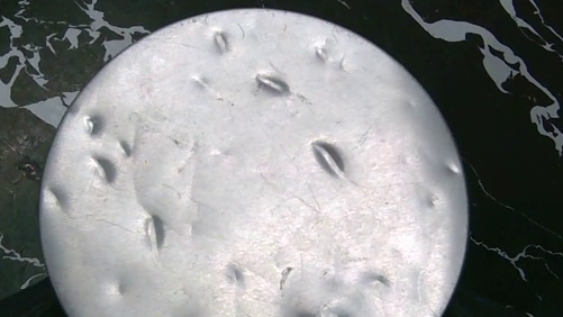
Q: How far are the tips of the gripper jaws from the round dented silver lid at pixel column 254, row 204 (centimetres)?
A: 6cm
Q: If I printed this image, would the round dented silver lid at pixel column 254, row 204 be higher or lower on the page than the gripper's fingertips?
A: higher
